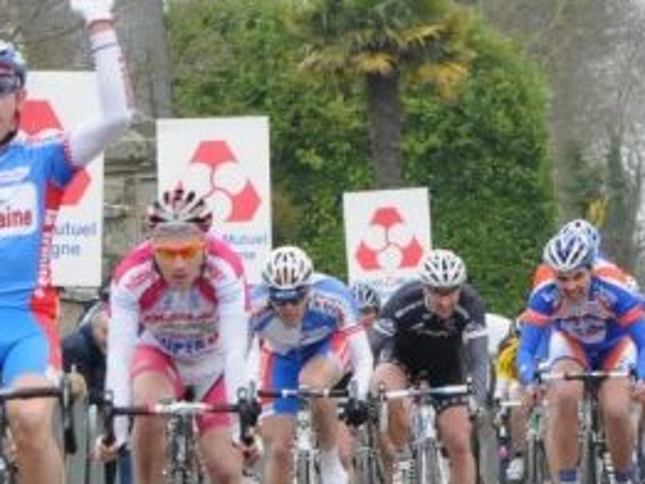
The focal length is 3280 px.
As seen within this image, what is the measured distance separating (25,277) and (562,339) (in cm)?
726

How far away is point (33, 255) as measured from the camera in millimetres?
12280

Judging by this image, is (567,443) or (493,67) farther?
(493,67)

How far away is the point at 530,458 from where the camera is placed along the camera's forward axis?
25.6 metres

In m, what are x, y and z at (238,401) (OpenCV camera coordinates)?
(-0.34, 0.64, 13.18)

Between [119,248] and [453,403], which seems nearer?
[453,403]

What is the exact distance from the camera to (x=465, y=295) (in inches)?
814

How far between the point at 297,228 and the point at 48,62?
18.5 feet

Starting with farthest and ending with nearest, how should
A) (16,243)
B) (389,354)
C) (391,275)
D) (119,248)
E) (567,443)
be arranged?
(119,248) > (391,275) > (389,354) > (567,443) > (16,243)

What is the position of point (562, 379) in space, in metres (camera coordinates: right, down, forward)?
(1.34, 0.77, 18.30)

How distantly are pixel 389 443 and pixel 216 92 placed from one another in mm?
39682

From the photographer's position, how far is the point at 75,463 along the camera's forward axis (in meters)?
22.7

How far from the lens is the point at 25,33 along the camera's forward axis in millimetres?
51668

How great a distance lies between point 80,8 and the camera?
12351 mm

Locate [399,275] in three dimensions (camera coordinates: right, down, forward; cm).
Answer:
(85, 37, 3633)

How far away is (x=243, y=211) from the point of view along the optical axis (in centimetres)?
2786

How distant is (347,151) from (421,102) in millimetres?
1640

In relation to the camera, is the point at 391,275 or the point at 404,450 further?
the point at 391,275

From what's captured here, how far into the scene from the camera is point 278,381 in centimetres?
1924

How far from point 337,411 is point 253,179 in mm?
8939

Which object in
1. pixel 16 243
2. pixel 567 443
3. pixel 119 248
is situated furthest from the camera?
pixel 119 248

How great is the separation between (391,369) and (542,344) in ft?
7.88

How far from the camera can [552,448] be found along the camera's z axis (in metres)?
18.3
